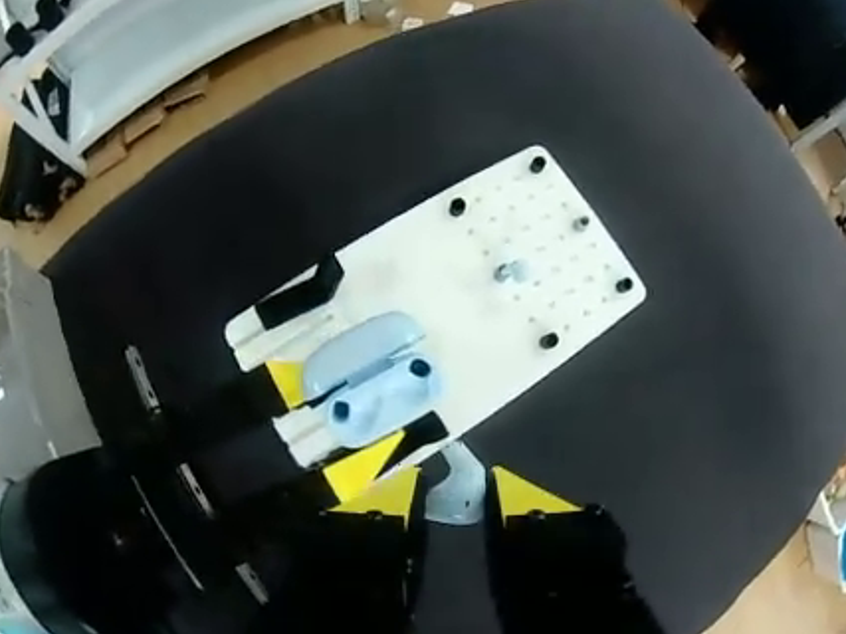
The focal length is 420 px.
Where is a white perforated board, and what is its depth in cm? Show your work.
Location: (424, 266)
Endpoints: (380, 227), (496, 409)
Size in pixels = sqrt((496 - 380)**2 + (409 - 227)**2) = 216 px
Real size ~ 15.9 cm
Depth = focal length * real size / size in pixels = 420 * 15.9 / 216 = 30.9 cm
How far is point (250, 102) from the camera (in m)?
1.07
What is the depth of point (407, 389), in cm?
15.4
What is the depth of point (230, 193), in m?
0.30
